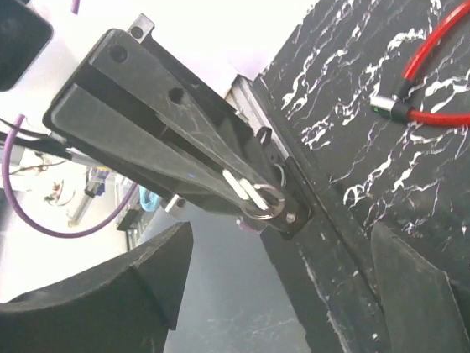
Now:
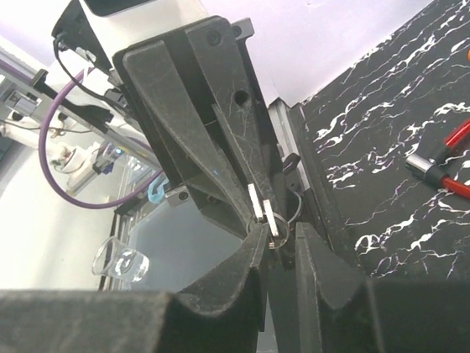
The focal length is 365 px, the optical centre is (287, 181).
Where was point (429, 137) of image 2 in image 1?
[387, 74]
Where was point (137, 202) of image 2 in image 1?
[135, 214]
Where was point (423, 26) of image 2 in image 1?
out of view
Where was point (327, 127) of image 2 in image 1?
[291, 91]
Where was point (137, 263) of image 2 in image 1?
hidden
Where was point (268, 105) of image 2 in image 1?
[230, 85]
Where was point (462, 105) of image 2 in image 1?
[412, 32]
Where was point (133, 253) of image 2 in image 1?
hidden
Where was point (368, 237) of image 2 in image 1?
[353, 188]
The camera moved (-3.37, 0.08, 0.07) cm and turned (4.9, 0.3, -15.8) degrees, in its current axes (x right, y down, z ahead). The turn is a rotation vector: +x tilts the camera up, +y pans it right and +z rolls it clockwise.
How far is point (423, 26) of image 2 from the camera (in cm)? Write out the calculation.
Same point in image 1: out of view, so can't triangulate
Depth ≈ 64.5 cm
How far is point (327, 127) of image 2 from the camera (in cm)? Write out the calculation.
Same point in image 1: (291, 91)
Lens distortion: small
Corrected for the turn = (291, 91) rotated by (-4.9, -0.3, 15.8) degrees = (309, 127)
Disparity in x = 309 − 327 = -18 px
Pixels from centre = 309 − 287 = 22 px
Depth = (focal length × move right − pixels from centre × move ahead) / disparity = (365 × (-3.37) − 22 × 0.07) / (-18) = (-1230.05 − 1.54) / (-18) = -1231.59 / (-18) = 68.4 cm
